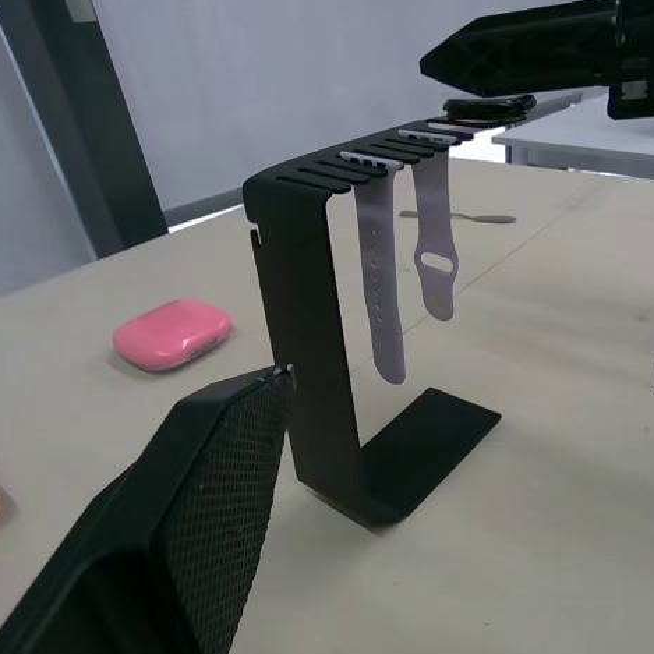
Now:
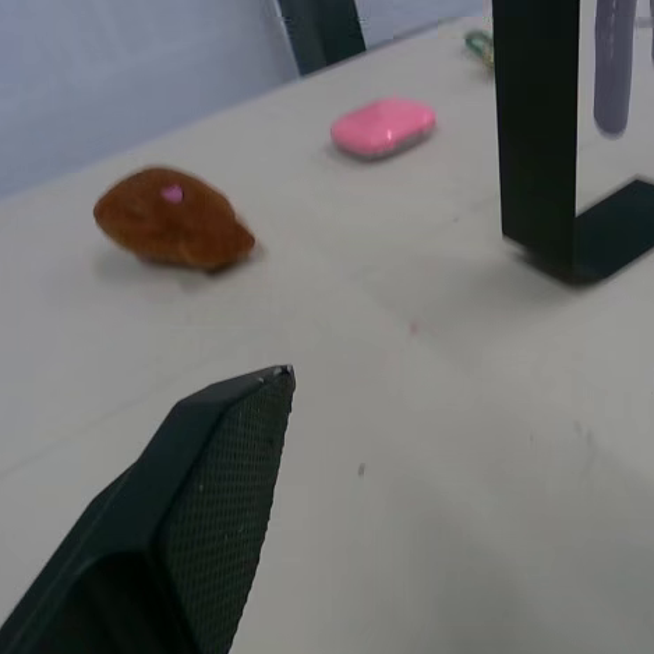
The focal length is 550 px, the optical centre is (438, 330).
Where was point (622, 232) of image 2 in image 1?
[421, 453]
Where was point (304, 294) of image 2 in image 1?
hidden
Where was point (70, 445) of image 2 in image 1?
out of view
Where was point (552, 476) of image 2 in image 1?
out of view
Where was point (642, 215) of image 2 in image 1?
[438, 431]
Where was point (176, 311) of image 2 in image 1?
out of view
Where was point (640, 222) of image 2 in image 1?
[437, 440]
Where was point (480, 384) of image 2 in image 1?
out of view
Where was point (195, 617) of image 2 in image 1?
on the gripper
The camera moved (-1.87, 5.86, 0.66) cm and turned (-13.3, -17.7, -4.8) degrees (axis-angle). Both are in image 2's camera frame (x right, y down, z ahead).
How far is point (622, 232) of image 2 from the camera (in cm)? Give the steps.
Same point in image 1: (421, 453)
Lens distortion: small
With the camera's turn undone = (421, 453) rotated by (13.3, 17.7, 4.8) degrees = (589, 330)
Disparity in y = 330 - 232 = 98 px
Pixels from centre = 330 - 330 = 0 px
Depth = (focal length * move down - pixels from centre * move ahead) / disparity = (550 * 5.86 - 0 * 0.66) / 98 = (3223 - 0) / 98 = 3223 / 98 = 32.9 cm
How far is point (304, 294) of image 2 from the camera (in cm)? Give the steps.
Same point in image 1: hidden, so can't triangulate
Estimated depth: about 34.7 cm
